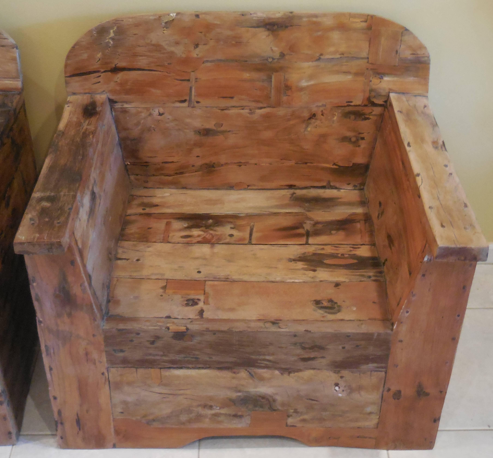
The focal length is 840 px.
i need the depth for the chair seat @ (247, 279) 164.3 cm, roughly.
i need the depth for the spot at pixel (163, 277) 164.8 cm, roughly.
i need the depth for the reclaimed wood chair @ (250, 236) 173.5 cm, roughly.
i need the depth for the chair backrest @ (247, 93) 176.2 cm, roughly.
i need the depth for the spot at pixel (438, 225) 144.1 cm, roughly.
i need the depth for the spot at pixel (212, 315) 158.3 cm, roughly.
